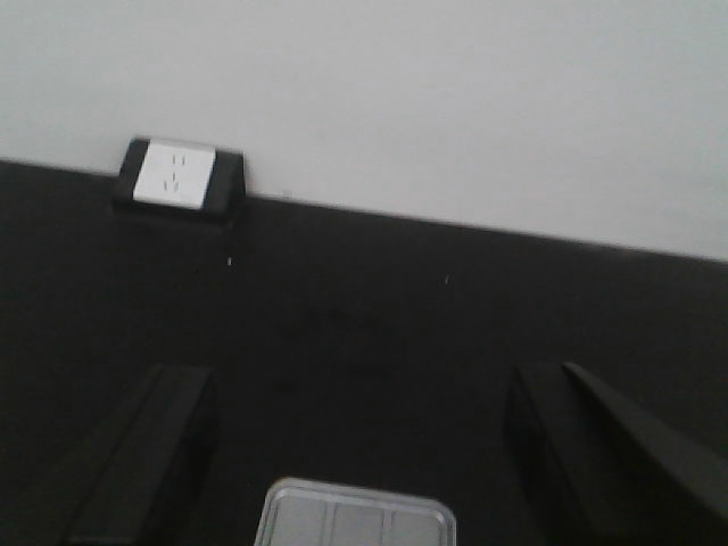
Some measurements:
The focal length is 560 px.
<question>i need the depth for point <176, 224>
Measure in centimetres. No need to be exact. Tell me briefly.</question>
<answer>Point <176, 224> is at a depth of 72 centimetres.</answer>
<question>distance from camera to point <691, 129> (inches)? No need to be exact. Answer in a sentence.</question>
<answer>Seen from the camera, point <691, 129> lies at a depth of 27 inches.</answer>
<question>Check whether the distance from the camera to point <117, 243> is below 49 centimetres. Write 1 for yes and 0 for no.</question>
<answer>0</answer>
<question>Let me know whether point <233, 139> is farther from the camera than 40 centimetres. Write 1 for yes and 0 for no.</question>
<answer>1</answer>
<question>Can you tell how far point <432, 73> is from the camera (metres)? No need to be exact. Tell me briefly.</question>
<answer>The distance between the lens and point <432, 73> is 0.67 metres.</answer>
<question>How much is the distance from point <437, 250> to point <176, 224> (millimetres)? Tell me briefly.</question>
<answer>From point <437, 250> to point <176, 224> it is 335 millimetres.</answer>
